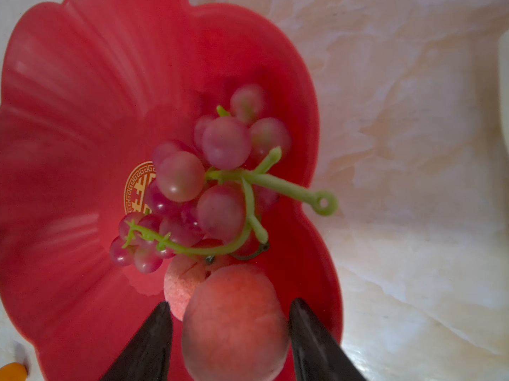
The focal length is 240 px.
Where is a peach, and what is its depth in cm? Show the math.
Pixel: (236, 332)
Opposite edges: (182, 338), (286, 324)
Apparent size = √((286 − 182)² + (338 − 324)²) = 105 px
Physical size ≈ 3.8 cm
Distance = focal length × physical size / apparent size = 240 × 3.8 / 105 = 8.7 cm
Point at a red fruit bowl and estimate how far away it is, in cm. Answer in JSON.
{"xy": [123, 61], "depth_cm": 14.7}
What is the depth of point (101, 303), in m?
0.188
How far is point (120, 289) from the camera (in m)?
0.191
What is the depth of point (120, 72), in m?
0.154
